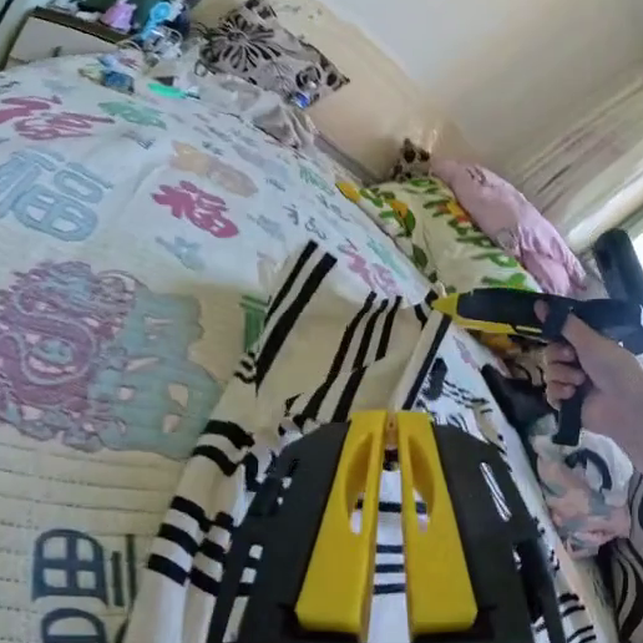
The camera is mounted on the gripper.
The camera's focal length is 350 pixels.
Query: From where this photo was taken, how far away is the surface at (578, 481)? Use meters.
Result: 0.516
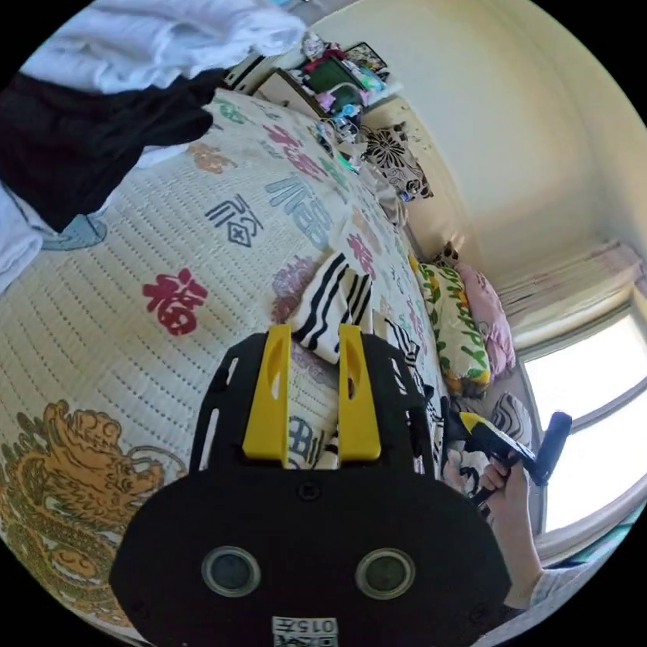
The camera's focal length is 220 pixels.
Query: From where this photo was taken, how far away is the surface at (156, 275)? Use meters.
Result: 0.124
